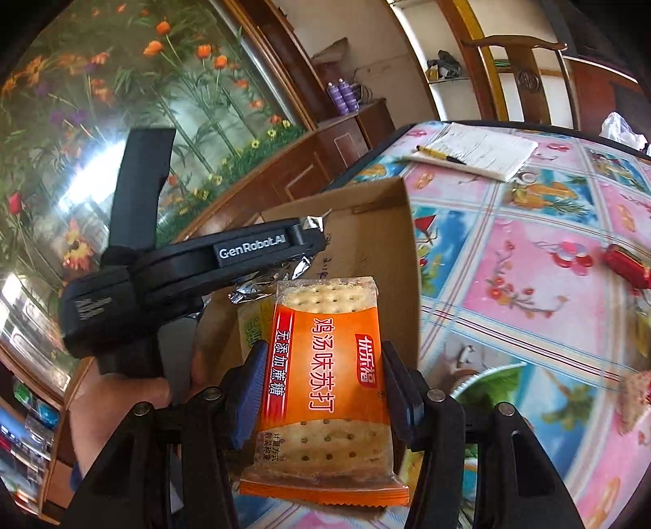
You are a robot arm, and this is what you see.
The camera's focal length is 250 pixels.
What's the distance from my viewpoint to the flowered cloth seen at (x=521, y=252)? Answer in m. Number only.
0.167
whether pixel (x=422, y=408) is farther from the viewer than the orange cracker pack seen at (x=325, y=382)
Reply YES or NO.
NO
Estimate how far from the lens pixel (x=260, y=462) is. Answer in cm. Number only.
7.6
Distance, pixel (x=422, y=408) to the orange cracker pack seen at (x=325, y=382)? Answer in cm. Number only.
4.4
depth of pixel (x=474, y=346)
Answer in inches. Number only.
5.6
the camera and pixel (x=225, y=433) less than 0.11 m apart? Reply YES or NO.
YES
